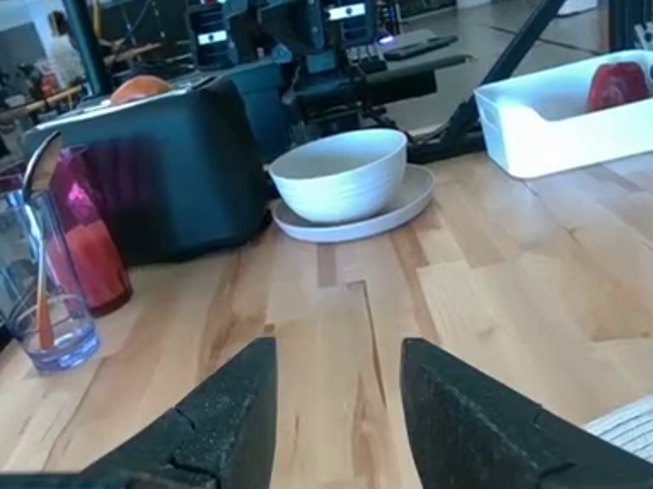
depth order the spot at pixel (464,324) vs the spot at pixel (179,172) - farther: spot at pixel (179,172)
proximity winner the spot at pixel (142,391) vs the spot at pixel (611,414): spot at pixel (611,414)
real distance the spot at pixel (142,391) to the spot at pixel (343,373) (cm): 15.8
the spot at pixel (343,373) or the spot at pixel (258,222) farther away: spot at pixel (258,222)
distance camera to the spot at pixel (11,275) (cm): 42.8
